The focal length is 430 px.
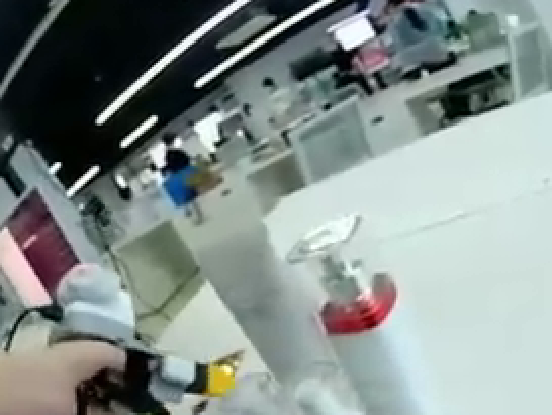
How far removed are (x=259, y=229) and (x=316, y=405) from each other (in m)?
0.092

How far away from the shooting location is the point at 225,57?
19.336ft

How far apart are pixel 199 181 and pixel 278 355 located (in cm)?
304.6

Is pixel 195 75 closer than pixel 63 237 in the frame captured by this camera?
No

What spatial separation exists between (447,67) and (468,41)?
38.18 inches

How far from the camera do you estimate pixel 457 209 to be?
0.584m

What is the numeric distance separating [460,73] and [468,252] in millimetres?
2340

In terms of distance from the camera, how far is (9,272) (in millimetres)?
851

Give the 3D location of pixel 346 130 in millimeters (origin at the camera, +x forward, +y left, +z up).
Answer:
(2049, -347, 383)

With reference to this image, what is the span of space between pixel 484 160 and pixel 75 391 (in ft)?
2.413

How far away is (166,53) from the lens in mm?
5060

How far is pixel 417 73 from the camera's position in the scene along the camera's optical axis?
3009mm

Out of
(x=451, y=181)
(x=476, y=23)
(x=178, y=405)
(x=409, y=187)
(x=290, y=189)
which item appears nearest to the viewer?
(x=178, y=405)

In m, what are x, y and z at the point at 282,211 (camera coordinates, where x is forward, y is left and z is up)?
(1.190, -0.017, -0.011)

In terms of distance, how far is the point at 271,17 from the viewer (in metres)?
5.755

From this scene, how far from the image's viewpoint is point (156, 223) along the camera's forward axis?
342.9 cm

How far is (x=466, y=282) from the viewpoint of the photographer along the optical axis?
40.9 centimetres

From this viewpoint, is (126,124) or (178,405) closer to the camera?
(178,405)

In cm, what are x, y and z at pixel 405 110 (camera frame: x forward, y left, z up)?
(236.8, -75.0, 59.0)

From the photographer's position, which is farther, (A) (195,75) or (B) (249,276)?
(A) (195,75)

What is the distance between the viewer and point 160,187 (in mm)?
3421

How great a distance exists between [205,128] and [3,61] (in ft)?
10.173

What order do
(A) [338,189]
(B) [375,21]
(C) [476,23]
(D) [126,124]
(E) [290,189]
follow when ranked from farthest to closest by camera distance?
(D) [126,124]
(B) [375,21]
(C) [476,23]
(E) [290,189]
(A) [338,189]
